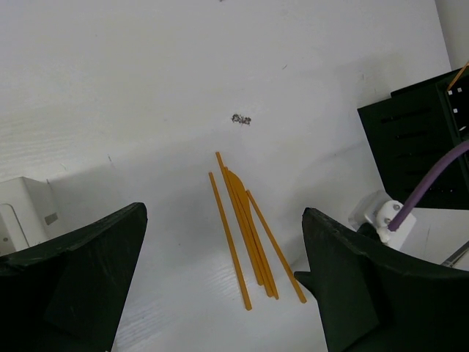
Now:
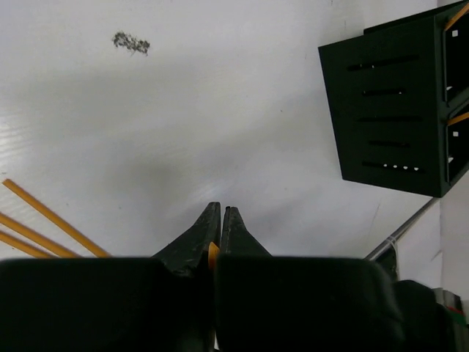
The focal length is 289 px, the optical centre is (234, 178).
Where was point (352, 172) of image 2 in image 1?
[398, 197]
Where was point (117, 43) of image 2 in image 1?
[234, 120]
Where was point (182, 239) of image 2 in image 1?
on the gripper
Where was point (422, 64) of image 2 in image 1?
[434, 114]
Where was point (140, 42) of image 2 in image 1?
[245, 118]
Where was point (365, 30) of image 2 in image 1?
[391, 93]
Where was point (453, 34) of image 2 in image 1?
[459, 90]
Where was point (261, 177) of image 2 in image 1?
[325, 203]
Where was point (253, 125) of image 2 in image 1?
[316, 166]
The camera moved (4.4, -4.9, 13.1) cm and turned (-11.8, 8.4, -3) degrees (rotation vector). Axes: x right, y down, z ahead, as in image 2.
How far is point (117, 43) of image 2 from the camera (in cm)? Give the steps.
Same point in image 1: (234, 120)
Lens distortion: small
With the camera's turn undone = (234, 120) rotated by (11.8, -8.4, 3) degrees = (195, 52)
Parallax in x = 195 - 117 = 78 px
Pixels from centre = 195 - 234 = -39 px
Depth = (focal length * move right - pixels from centre * move ahead) / parallax = (289 * 4.4 - (-39) * 13.1) / 78 = (1271.6 - (-510.9)) / 78 = 1782.5 / 78 = 22.9 cm
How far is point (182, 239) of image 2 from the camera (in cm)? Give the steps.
Same point in image 1: it moves with the camera, so can't triangulate
Depth by eye ≈ 9.6 cm
